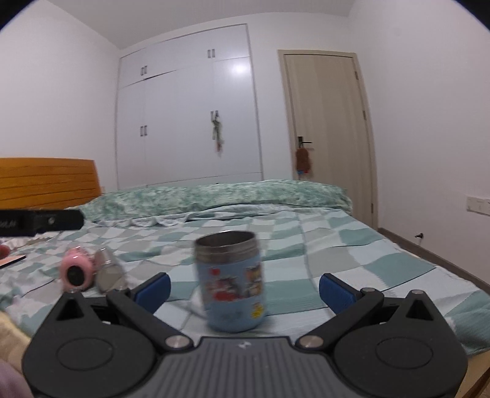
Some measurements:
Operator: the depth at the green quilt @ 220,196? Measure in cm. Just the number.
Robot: 114.0
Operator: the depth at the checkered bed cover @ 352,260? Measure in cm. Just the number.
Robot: 40.3
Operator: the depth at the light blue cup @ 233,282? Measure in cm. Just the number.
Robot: 23.5
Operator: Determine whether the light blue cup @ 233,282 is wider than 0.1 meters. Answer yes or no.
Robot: No.
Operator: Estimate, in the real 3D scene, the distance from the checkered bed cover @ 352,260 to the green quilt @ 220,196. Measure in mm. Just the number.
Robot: 834
